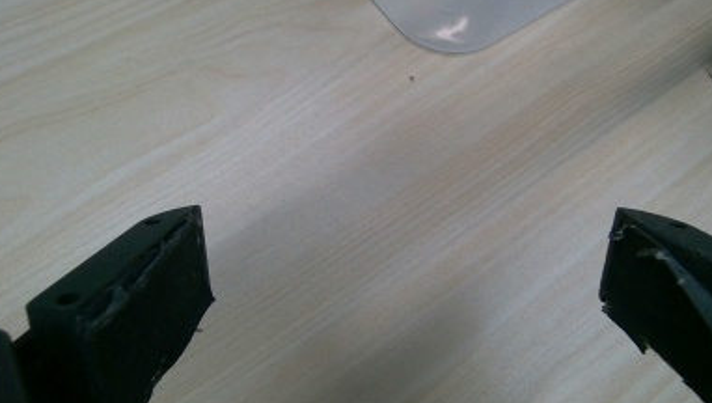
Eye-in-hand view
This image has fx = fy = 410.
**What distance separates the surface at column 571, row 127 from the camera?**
Roughly 164 millimetres

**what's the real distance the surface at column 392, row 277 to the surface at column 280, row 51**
Roughly 106 millimetres

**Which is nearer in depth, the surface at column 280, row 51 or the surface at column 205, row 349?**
The surface at column 205, row 349

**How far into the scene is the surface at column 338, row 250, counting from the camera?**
Roughly 145 millimetres

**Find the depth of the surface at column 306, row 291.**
Roughly 140 millimetres

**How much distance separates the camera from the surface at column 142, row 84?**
Roughly 166 millimetres

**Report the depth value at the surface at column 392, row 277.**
Roughly 142 millimetres

